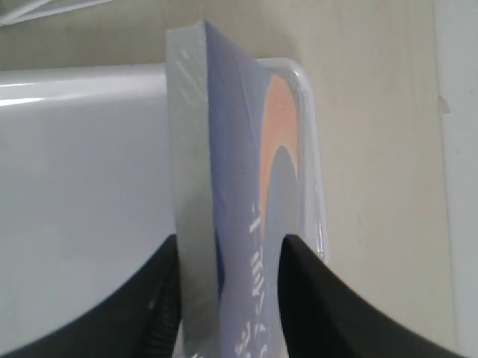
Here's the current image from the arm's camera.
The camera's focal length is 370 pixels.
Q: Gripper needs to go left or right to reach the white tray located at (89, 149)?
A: That's left.
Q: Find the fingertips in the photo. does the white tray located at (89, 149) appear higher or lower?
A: The white tray located at (89, 149) is higher in the photo.
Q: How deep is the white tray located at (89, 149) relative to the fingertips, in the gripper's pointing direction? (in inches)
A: About 3.9 inches, forward only.
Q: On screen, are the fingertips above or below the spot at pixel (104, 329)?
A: In the picture, the fingertips are above the spot at pixel (104, 329).
